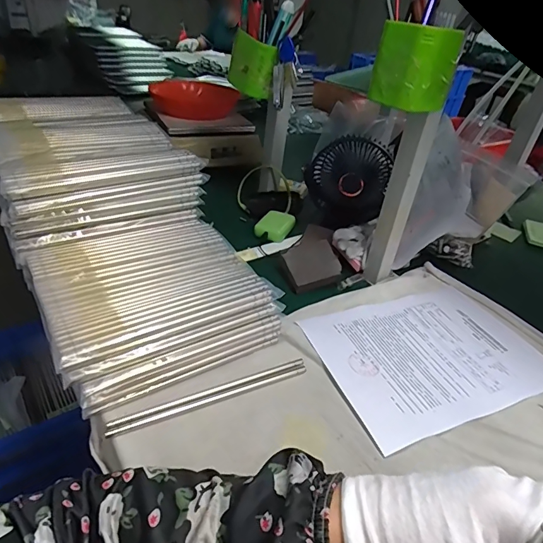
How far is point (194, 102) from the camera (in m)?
1.02
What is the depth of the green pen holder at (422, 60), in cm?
47.0
